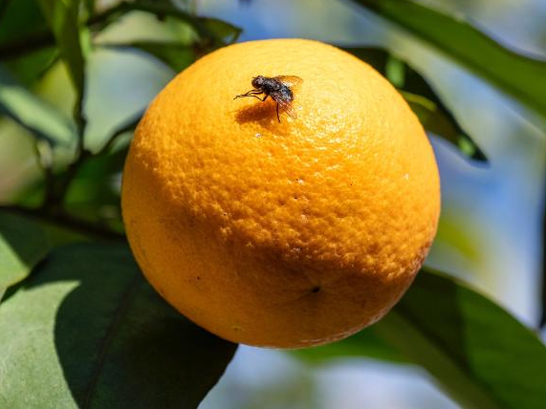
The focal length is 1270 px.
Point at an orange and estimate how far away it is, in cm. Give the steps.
Pixel: (280, 197)
Edges: (122, 180), (438, 211)
Size in pixels = √((438 - 122)² + (211 - 180)²) = 318 px
Actual size ≈ 6.9 cm
Depth = focal length · actual size / size in pixels = 1270 · 6.9 / 318 = 27.6 cm
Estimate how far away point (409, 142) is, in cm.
28.5
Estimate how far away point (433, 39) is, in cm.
36.7
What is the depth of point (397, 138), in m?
0.282
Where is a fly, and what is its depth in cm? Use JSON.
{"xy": [274, 92], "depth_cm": 27.5}
